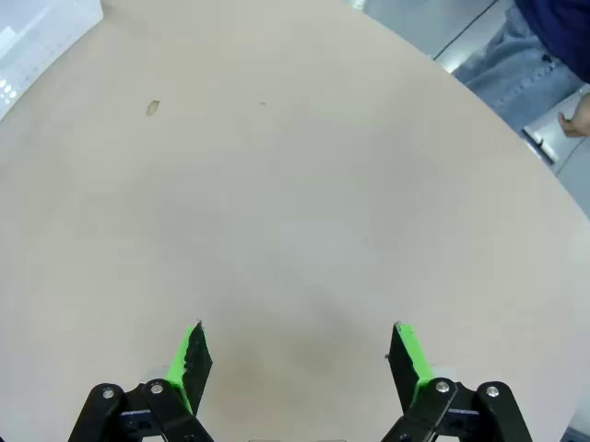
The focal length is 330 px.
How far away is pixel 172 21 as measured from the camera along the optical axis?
0.914ft

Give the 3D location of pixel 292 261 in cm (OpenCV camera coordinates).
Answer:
(-0.3, 2.1, 25.4)

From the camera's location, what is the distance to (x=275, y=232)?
25.6 centimetres

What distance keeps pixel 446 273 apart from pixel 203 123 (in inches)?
9.60

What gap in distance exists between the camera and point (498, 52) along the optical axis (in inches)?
21.17

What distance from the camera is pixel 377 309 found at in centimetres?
25.7

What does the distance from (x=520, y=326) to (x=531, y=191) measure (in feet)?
0.477

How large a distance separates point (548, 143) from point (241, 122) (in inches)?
65.59

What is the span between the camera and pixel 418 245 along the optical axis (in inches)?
10.67

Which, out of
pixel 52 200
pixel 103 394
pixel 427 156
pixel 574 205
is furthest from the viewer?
pixel 574 205

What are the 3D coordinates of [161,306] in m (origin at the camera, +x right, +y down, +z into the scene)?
(-0.101, 0.054, 0.234)

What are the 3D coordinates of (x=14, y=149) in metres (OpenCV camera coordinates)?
(-0.273, -0.082, 0.234)

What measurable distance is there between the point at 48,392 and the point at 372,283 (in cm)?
29.2

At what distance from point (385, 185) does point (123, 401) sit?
24.9 cm

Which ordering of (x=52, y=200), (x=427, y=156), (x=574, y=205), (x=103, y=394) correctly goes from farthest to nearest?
(x=574, y=205), (x=427, y=156), (x=52, y=200), (x=103, y=394)

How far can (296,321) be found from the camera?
246 mm

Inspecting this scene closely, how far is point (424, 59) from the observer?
12.21 inches

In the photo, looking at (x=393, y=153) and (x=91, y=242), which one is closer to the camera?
(x=91, y=242)

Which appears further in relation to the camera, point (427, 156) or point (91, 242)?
point (427, 156)

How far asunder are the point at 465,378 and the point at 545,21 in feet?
1.977

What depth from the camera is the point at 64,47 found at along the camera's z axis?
0.253 m

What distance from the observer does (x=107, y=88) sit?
25.7cm

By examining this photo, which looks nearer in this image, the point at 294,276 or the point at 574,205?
the point at 294,276
